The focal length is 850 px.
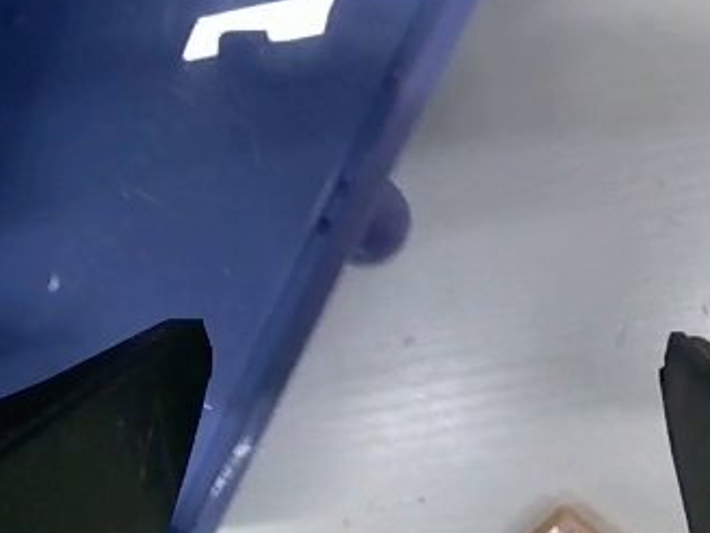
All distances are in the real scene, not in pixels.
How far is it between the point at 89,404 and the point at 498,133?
125mm

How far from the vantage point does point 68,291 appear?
22.1 cm

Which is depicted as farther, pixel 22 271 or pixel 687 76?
pixel 22 271

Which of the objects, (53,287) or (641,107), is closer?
(641,107)

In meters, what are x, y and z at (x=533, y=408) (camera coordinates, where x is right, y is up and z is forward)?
(0.048, -0.038, 0.226)

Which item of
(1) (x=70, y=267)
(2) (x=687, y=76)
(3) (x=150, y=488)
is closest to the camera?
(3) (x=150, y=488)

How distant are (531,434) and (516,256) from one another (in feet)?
0.167

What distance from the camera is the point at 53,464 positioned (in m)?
0.102

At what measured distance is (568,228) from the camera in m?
0.210

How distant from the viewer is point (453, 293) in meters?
0.217

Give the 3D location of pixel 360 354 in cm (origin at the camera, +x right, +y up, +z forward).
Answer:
(0.2, -2.3, 22.3)

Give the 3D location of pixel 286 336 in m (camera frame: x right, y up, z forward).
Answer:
(-0.017, -0.018, 0.222)

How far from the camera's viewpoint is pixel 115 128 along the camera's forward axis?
20.7cm

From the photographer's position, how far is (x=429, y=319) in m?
0.220

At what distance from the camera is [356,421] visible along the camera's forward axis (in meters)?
0.229

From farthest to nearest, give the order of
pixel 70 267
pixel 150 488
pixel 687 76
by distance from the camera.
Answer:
pixel 70 267
pixel 687 76
pixel 150 488

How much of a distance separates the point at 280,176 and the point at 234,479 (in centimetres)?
8.5

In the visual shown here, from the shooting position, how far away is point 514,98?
0.660 feet

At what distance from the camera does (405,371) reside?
22.4 cm

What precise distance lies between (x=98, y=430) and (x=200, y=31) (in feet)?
0.373

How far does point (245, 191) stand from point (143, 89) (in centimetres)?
3.3

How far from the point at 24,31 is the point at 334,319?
98 millimetres

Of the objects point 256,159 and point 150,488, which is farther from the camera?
point 256,159
